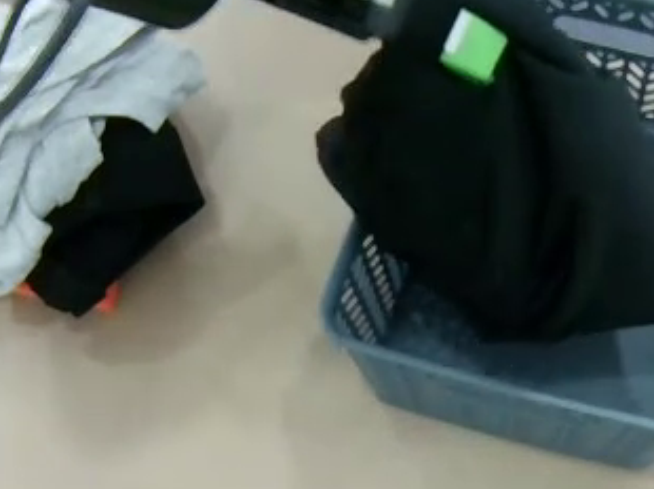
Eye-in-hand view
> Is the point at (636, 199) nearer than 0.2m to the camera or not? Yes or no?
no
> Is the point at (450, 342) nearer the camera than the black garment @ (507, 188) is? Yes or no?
no
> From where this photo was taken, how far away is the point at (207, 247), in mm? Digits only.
592
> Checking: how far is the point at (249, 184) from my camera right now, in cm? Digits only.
61.4
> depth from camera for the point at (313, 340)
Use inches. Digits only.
21.2
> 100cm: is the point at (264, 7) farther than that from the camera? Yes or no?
no
